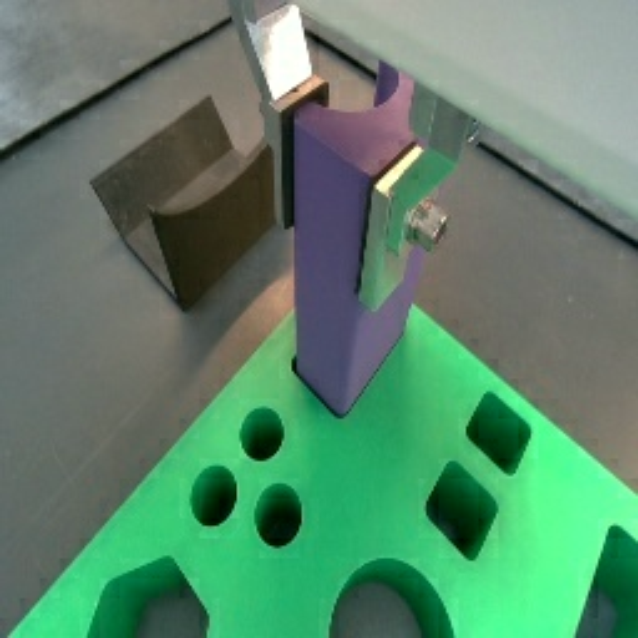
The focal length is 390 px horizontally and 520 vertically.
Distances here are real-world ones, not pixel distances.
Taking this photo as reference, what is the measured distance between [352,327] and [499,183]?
0.266 meters

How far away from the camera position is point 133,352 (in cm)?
27.2

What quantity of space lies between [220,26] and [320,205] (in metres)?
0.428

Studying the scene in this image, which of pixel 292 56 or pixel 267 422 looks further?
pixel 267 422

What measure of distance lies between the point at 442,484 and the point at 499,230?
0.630ft

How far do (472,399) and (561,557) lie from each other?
0.064m

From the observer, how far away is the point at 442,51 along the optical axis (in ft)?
0.237

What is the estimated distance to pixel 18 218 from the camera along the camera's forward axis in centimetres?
32.7

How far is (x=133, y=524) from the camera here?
6.92 inches

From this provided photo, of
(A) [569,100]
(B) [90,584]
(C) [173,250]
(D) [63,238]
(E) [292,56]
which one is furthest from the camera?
(D) [63,238]

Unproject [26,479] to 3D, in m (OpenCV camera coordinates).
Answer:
(-0.172, 0.071, 0.232)

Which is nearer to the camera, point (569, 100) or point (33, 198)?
point (569, 100)

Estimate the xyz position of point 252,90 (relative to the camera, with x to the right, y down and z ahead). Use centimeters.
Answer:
(-6.2, -18.3, 41.1)

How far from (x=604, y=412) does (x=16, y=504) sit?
1.218 feet

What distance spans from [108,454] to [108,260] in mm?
124

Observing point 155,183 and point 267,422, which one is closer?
point 267,422

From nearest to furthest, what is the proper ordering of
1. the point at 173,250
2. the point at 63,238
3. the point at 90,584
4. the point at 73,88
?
the point at 90,584 < the point at 173,250 < the point at 63,238 < the point at 73,88

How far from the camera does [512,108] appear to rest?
6.8 centimetres

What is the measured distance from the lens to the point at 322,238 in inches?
5.64

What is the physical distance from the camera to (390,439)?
19.6 cm

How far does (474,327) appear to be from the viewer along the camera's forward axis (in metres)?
0.285

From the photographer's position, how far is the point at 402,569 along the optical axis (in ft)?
0.581

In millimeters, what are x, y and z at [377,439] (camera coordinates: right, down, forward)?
(33, 44, 195)
